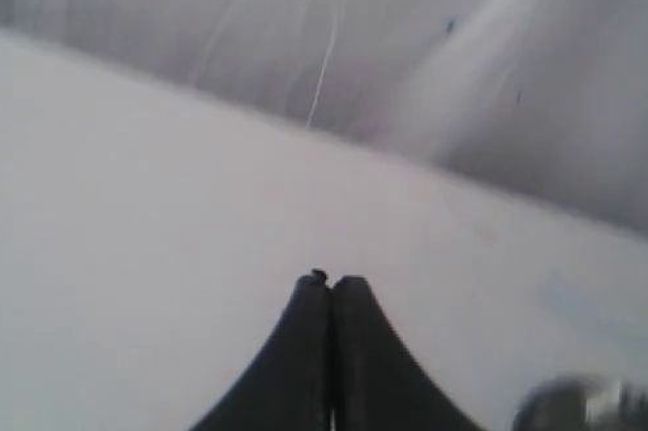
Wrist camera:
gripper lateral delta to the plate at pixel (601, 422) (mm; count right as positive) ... 201
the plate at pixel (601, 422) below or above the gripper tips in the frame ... below
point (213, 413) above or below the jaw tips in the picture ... below
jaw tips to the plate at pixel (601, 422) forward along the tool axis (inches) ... 10.8
